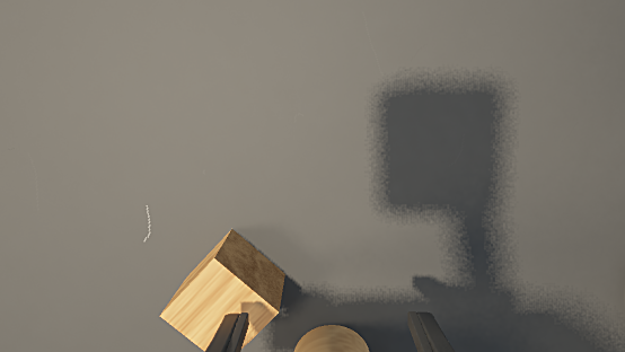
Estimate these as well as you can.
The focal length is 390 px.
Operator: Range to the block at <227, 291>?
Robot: Somewhere near 12.5 centimetres.
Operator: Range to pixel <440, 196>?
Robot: Somewhere near 14.7 centimetres.
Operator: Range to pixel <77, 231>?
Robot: Somewhere near 15.1 centimetres.
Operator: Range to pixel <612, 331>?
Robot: Somewhere near 15.8 centimetres.
